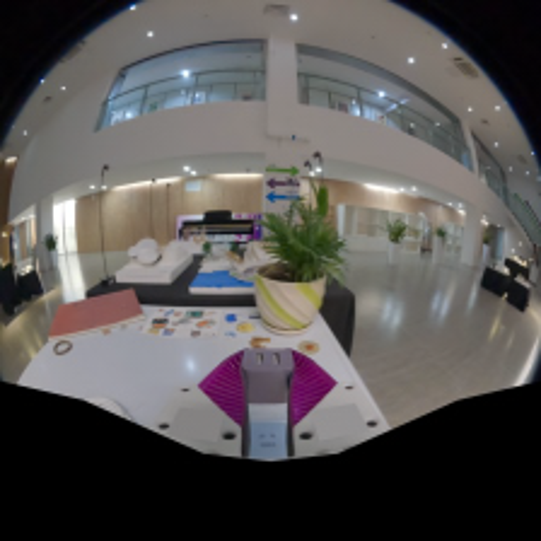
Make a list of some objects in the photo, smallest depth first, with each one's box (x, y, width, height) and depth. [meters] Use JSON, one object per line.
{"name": "potted green plant", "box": [256, 179, 89, 154], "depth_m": 0.450}
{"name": "colorful sticker sheet", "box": [142, 309, 80, 29], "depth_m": 0.538}
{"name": "colorful sticker sheet", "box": [222, 309, 39, 29], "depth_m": 0.557}
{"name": "white sculpture", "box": [116, 239, 77, 46], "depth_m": 0.958}
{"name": "potted green plant", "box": [382, 217, 26, 49], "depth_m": 4.165}
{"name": "potted green plant", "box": [432, 227, 15, 34], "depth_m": 4.553}

